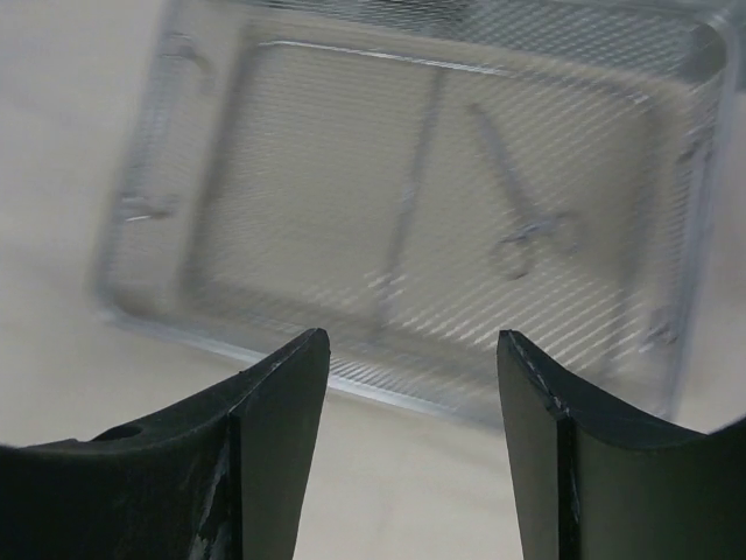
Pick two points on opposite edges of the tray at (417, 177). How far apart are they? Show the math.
True size: about 36.4 cm
Edges: (135, 134), (701, 238)
Apparent size = sqrt((701 - 135)^2 + (238 - 134)^2) = 575 px
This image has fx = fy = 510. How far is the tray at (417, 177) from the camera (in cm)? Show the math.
Depth = focal length * true size / apparent size = 510 * 36.4 / 575 = 32.3 cm
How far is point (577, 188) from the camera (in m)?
0.34
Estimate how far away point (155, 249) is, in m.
0.38
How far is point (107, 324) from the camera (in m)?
0.38
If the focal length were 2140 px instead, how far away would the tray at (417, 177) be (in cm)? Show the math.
Depth = focal length * true size / apparent size = 2140 * 36.4 / 575 = 135.5 cm
